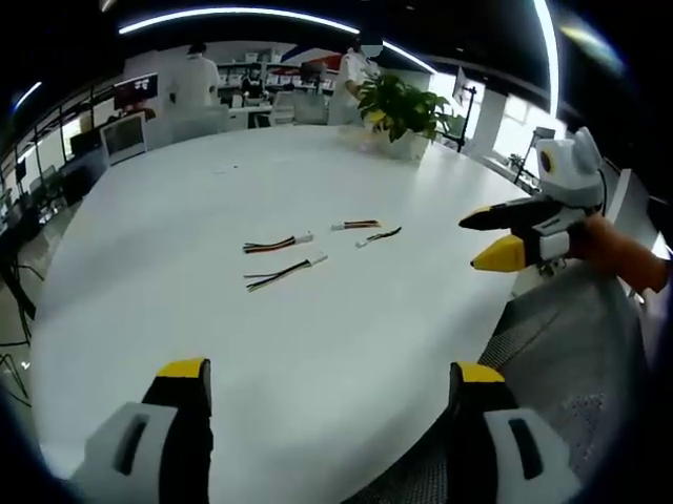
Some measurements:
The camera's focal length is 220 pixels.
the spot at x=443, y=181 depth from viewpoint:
631 millimeters.
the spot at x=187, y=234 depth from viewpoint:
268 millimeters.
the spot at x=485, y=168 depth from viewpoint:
1264 millimeters.
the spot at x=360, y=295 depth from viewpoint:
236 millimeters.
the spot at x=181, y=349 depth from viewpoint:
154 millimeters.
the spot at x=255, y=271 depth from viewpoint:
239 millimeters.
